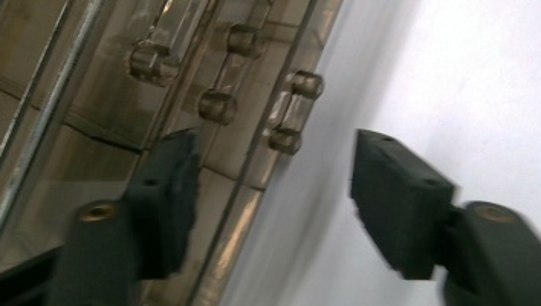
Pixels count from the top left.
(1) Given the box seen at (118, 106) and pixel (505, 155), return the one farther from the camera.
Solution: Pixel (505, 155), it's more distant.
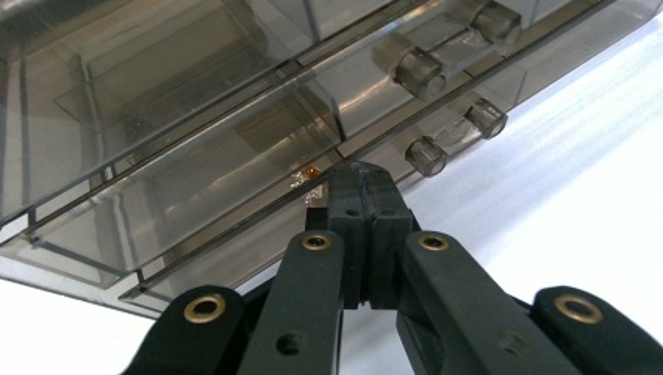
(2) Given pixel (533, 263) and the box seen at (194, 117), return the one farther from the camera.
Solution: Pixel (533, 263), it's more distant.
